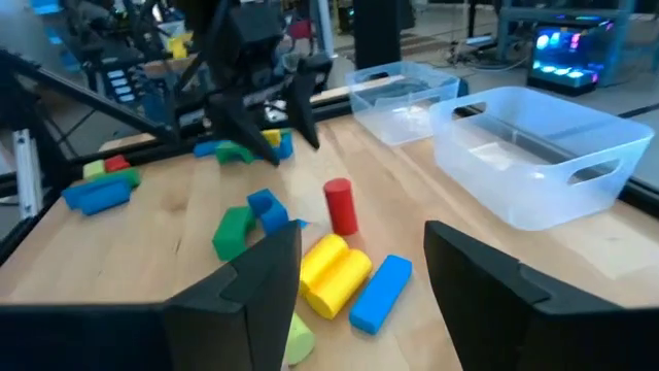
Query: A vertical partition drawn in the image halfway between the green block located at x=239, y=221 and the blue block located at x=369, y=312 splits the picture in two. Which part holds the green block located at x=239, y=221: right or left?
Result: left
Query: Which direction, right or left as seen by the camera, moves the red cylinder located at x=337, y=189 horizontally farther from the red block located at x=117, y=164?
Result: right
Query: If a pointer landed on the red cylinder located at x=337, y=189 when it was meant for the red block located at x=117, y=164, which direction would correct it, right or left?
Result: left
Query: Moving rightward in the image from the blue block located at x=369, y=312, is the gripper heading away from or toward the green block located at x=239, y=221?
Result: away from
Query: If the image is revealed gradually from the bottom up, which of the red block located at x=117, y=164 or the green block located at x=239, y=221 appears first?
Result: the green block
